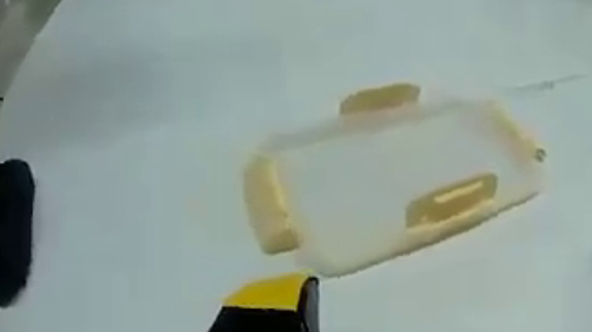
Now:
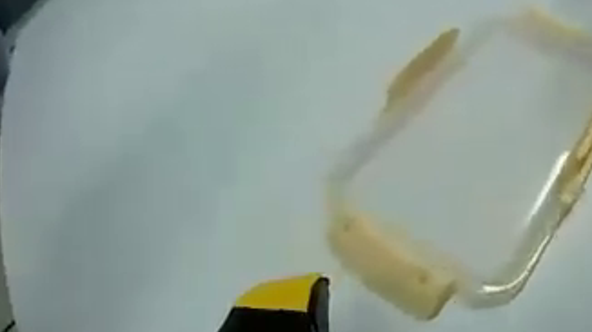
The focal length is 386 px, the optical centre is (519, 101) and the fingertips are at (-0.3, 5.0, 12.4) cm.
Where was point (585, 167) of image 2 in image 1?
[449, 222]
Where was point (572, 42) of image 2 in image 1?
[512, 141]
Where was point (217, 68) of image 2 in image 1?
[253, 37]
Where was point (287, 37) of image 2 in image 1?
[314, 43]
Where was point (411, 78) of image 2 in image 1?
[363, 106]
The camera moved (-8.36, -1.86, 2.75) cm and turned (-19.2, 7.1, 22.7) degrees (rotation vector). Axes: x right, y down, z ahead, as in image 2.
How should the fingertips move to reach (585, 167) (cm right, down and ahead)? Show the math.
Match in image 1: (449, 222)
Lens distortion: small
Without the rotation = (449, 222) rotated by (19.2, -7.1, -22.7) degrees = (431, 119)
Shift in x = 431 - 585 = -154 px
Pixels from centre = 431 - 519 = -88 px
Depth = (focal length * move right - pixels from centre * move ahead) / shift = (386 * (-8.36) - (-88) * 2.75) / (-154) = (-3226.96 - (-242)) / (-154) = -2984.96 / (-154) = 19.4 cm
Right of the camera = (x - centre x) * depth / focal length = (585 - 519) * 19.4 / 386 = 3.3 cm
Down from the camera = (y - centre y) * depth / focal length = (167 - 101) * 19.4 / 386 = 3.3 cm
Offset = (right, down, depth) - fingertips = (3.3, 3.3, 19.4) - (-0.3, 5.0, 12.4) = (3.6, -1.7, 7.0) cm
Between the fingers? no
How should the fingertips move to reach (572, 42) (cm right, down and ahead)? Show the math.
Match in image 1: (512, 141)
Lens distortion: small
Without the rotation = (512, 141) rotated by (19.2, -7.1, -22.7) degrees = (454, 22)
Shift in x = 454 - 572 = -118 px
Pixels from centre = 454 - 519 = -65 px
Depth = (focal length * move right - pixels from centre * move ahead) / shift = (386 * (-8.36) - (-65) * 2.75) / (-118) = (-3226.96 - (-178.75)) / (-118) = -3048.21 / (-118) = 25.8 cm
Right of the camera ~ 3.7 cm
Down from the camera ~ -4.0 cm
Offset = (right, down, depth) - fingertips = (3.7, -4.0, 25.8) - (-0.3, 5.0, 12.4) = (4.0, -9.0, 13.4) cm
Between the fingers? no
